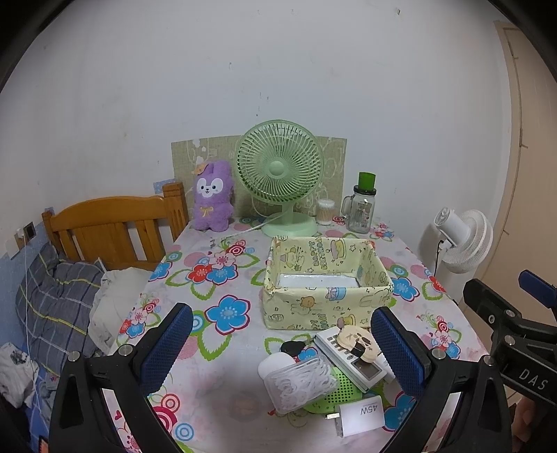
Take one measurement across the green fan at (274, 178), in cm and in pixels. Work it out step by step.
Real span ≈ 20.6 cm
Endpoints: (239, 178), (320, 178)
Span in the image = 320 - 239 = 81 px
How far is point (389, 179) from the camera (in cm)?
72.3
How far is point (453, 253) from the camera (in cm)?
67.1
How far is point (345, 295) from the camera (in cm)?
29.7
